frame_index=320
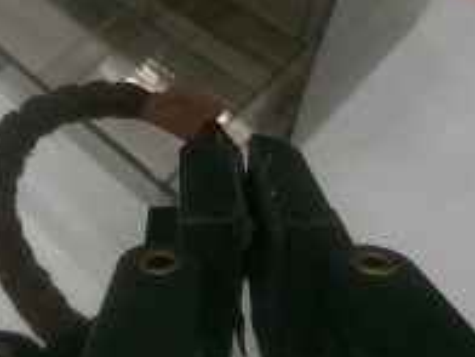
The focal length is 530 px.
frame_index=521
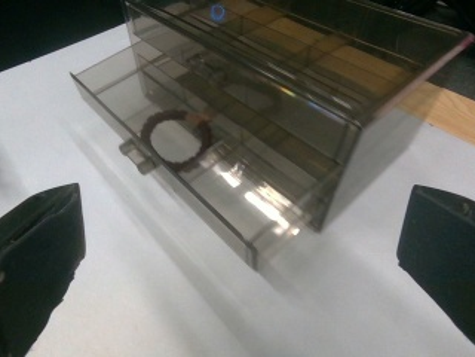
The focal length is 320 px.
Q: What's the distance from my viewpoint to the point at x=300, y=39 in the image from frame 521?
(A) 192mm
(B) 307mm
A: B
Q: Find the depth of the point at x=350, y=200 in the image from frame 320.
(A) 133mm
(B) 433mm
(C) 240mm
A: C
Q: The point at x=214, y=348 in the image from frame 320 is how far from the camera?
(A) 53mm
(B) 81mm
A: B
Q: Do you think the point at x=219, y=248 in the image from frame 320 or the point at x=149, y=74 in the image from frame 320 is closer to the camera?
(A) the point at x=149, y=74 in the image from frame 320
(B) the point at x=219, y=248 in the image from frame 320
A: B
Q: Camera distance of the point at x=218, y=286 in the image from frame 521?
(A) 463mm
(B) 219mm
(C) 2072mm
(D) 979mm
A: B
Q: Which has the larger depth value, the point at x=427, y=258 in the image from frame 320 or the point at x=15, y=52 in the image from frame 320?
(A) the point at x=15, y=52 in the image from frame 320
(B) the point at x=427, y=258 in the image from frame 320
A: A
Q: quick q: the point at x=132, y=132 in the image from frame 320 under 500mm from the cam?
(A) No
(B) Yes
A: B
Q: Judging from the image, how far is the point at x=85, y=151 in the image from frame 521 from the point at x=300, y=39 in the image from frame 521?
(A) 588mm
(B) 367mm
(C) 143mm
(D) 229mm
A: D
